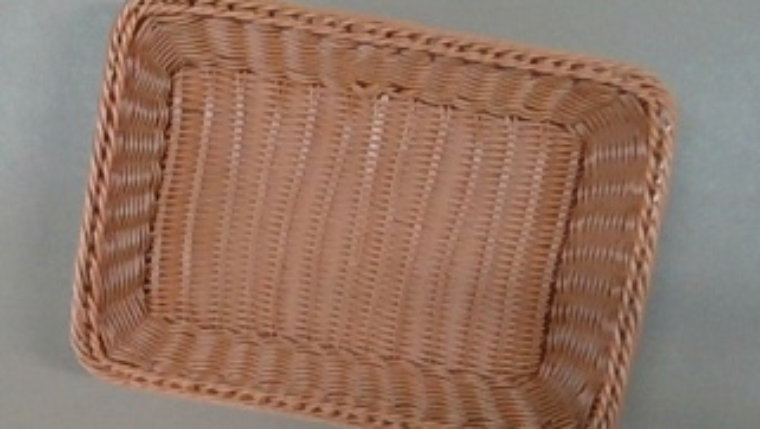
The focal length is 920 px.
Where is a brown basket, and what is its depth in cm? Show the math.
Position in the image: (368, 223)
Endpoints: (94, 173), (649, 272)
Size in the image = √((649 − 94)² + (272 − 173)²) = 564 px
True size ≈ 34.1 cm
Depth = focal length × true size / size in the image = 920 × 34.1 / 564 = 55.6 cm
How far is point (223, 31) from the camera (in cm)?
56.7
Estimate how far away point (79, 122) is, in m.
0.615
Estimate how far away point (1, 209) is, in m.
0.622
